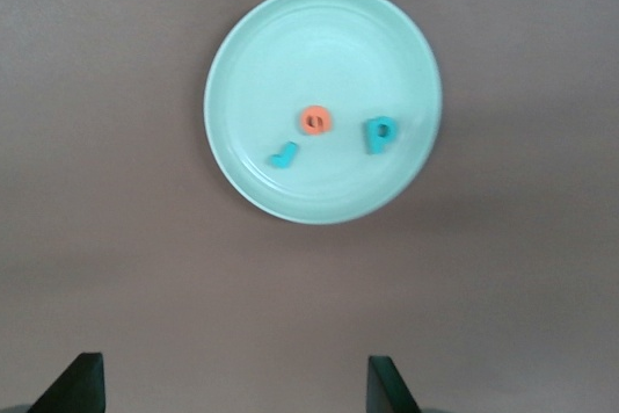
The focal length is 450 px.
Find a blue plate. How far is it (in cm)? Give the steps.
Location: (332, 46)
Endpoints: (204, 103), (441, 103)
Size in pixels = 441 - 204 = 237 px
True size ≈ 19.8 cm
Distance = focal length · true size / size in pixels = 450 · 19.8 / 237 = 37.6 cm
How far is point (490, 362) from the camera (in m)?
0.49
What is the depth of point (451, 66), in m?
0.39
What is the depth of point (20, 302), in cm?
44.4
